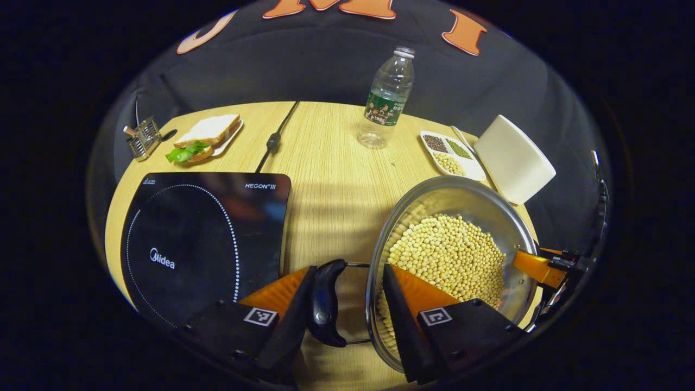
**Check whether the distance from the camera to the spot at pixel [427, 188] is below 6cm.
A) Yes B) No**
B

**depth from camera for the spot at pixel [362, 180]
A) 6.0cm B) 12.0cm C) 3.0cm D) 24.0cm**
D

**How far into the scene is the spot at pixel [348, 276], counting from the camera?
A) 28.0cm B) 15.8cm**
B

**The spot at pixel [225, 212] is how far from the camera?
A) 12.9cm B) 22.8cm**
A

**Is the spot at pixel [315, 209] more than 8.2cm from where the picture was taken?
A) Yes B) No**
A

